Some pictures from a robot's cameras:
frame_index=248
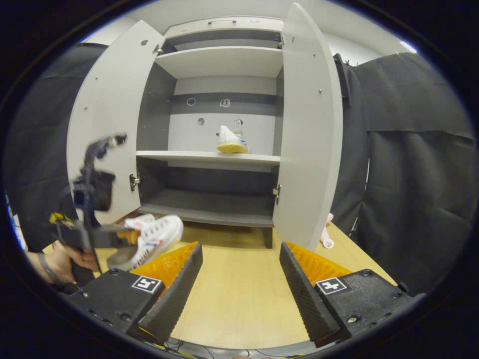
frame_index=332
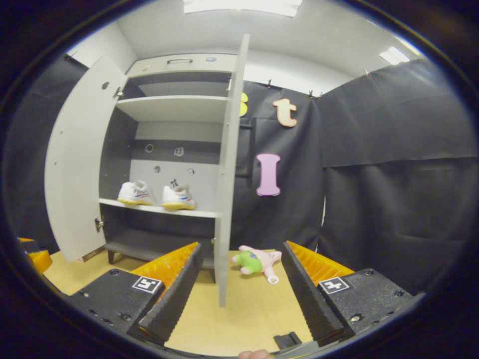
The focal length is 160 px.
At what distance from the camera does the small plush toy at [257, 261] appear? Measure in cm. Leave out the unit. 62.8
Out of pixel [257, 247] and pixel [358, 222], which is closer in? pixel [358, 222]
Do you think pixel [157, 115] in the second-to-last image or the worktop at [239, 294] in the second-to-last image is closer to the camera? worktop at [239, 294] in the second-to-last image
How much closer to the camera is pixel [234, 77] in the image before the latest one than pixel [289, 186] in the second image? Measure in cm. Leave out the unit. 45.3
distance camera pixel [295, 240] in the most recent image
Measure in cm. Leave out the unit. 107.3
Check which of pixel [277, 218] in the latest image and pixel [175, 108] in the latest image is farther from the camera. pixel [277, 218] in the latest image
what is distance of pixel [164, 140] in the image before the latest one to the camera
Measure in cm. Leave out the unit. 65.5
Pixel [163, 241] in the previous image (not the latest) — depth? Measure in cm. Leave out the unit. 20.3
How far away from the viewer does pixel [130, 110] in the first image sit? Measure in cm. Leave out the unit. 36.9
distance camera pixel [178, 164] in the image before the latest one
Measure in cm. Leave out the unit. 70.0
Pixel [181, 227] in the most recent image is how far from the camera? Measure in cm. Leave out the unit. 71.9
